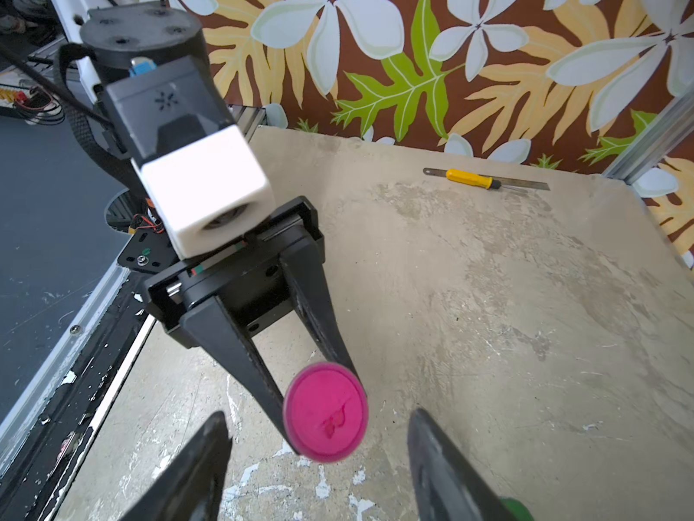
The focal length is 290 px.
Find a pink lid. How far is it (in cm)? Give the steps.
Location: (325, 400)
Edges: (283, 412), (368, 412)
Apparent span = 368 - 283 = 85 px
True span ~ 3.2 cm
Depth = focal length * true span / apparent span = 290 * 3.2 / 85 = 10.9 cm
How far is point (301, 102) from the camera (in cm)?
59.2
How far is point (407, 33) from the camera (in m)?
0.479
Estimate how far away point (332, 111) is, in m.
0.596
